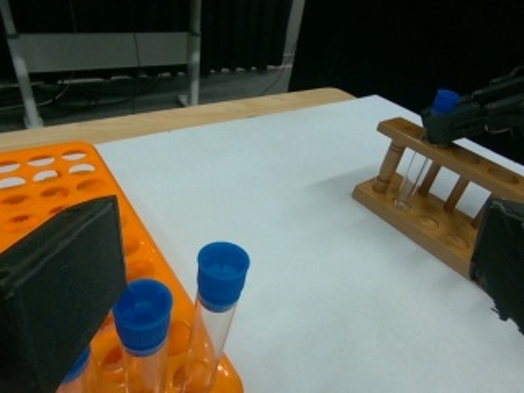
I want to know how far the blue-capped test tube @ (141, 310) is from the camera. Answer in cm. 9.8
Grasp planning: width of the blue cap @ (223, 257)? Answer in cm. 1.4
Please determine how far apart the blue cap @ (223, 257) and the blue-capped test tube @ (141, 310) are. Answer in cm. 2.8
